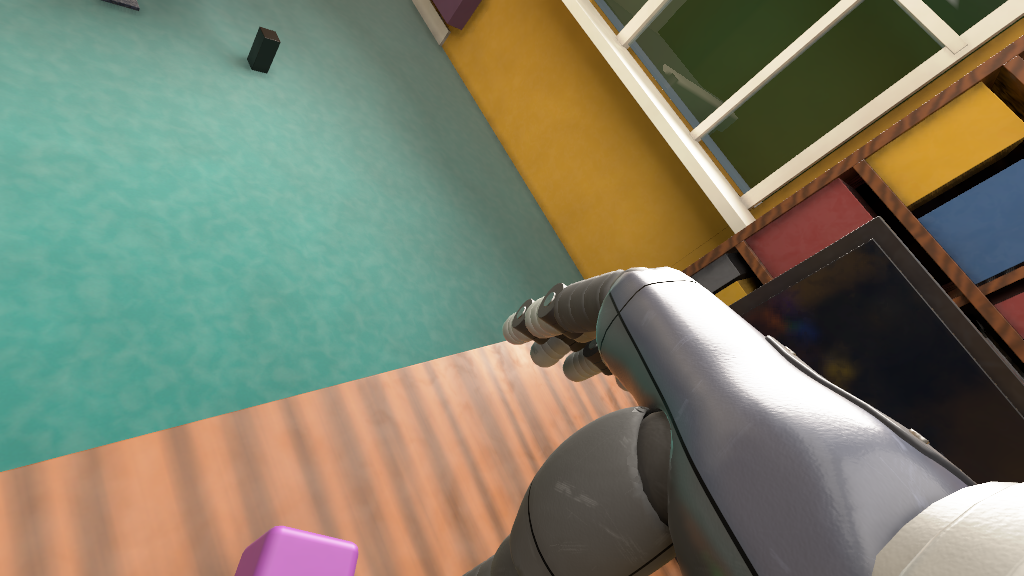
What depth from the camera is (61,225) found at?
3.804ft

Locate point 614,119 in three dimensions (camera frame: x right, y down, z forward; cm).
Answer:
(50.6, -83.2, 244.4)

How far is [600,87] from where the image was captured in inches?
97.52

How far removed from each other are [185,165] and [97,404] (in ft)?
2.491

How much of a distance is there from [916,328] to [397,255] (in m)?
1.504

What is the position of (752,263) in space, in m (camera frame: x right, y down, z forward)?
(0.729, -0.074, 1.500)

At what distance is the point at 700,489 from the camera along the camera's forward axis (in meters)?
0.077

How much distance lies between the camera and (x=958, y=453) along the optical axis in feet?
2.375

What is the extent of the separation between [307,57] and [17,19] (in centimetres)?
95.3

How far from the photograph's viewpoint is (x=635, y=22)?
2268 millimetres

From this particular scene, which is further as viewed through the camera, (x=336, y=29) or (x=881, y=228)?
(x=336, y=29)

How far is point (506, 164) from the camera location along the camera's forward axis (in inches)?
110.43

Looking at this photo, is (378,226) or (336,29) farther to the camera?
(336,29)

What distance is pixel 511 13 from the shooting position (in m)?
2.784

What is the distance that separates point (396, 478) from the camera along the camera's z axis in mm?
535

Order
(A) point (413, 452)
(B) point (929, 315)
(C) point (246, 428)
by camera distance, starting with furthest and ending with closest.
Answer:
(B) point (929, 315), (A) point (413, 452), (C) point (246, 428)

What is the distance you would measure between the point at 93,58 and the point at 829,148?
2.459 meters

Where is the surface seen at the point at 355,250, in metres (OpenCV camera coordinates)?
(-0.540, -0.129, 1.706)

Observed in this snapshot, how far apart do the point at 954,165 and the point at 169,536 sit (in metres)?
1.657

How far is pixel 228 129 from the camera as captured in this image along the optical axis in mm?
1646

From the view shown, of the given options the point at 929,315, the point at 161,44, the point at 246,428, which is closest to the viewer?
the point at 246,428

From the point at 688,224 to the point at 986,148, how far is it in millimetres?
1132

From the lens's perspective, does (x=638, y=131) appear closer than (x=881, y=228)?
No
